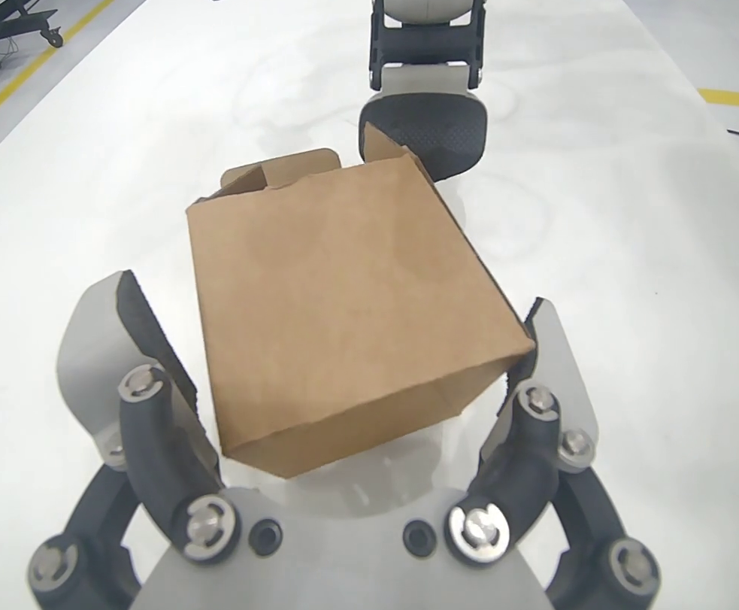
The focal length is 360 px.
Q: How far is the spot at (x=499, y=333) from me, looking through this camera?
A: approx. 9.5 centimetres
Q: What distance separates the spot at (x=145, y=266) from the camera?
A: approx. 19.9 centimetres
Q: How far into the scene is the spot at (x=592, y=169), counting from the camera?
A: approx. 25.1 centimetres
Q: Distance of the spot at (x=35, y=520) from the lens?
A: approx. 13.5 centimetres
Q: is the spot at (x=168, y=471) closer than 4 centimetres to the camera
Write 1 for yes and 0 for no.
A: 0
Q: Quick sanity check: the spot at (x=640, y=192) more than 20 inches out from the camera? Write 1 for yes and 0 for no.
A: 0
